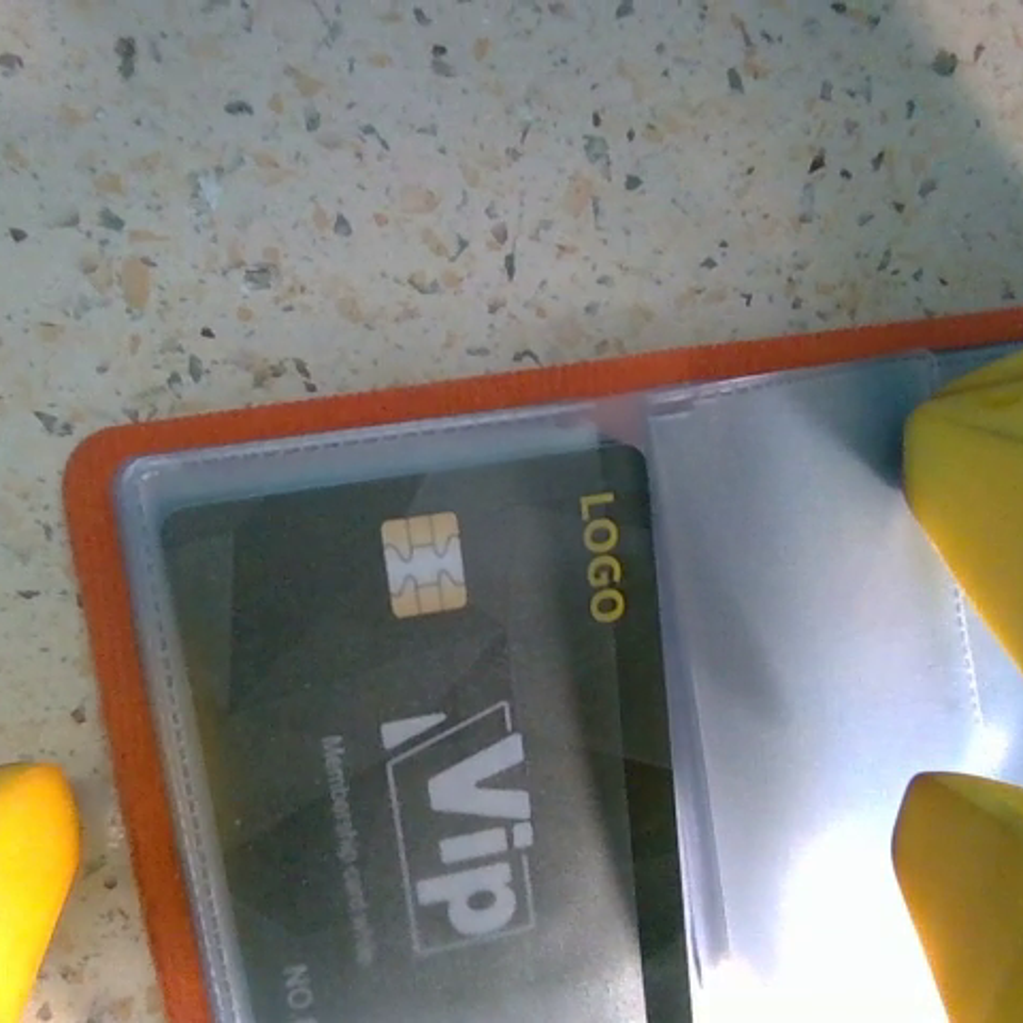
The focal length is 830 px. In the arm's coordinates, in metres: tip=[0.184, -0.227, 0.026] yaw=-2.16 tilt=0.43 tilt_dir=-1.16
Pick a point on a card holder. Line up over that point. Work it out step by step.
Card holder: pixel (109, 640)
Spot straight below the gripper: (462, 774)
Offset right in the image ≈ -0.041 m
Offset up in the image ≈ 0.018 m
Image right, in the arm's axes = (cos(yaw), sin(yaw)) = (cos(-2.16), sin(-2.16)) = (-0.556, -0.831)
Image up, in the arm's axes = (-sin(yaw), cos(yaw)) = (0.831, -0.556)
Move = offset right × image right + offset up × image up = -0.041 × (-0.556, -0.831) + 0.018 × (0.831, -0.556) = (0.038, 0.024) m
New position = tip + move = (0.184, -0.227) + (0.038, 0.024) = (0.222, -0.203) m
Distance to move = √(0.038² + 0.024²) = 0.045 m
Lined up before the move (within 0.02 m)? 0.045 ≥ 0.02, so no
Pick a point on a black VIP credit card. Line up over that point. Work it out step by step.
Black VIP credit card: pixel (429, 725)
Spot straight below the gripper: (462, 774)
Offset right in the image ≈ -0.004 m
Offset up in the image ≈ 0.007 m
Image right, in the arm's axes = (cos(yaw), sin(yaw)) = (cos(-2.16), sin(-2.16)) = (-0.556, -0.831)
Image up, in the arm's axes = (-sin(yaw), cos(yaw)) = (0.831, -0.556)
Move = offset right × image right + offset up × image up = -0.004 × (-0.556, -0.831) + 0.007 × (0.831, -0.556) = (0.008, -0.001) m
New position = tip + move = (0.184, -0.227) + (0.008, -0.001) = (0.192, -0.228) m
Distance to move = √(0.008² + (-0.001)²) = 0.008 m
Lined up before the move (within 0.02 m)? 0.008 < 0.02, so yes
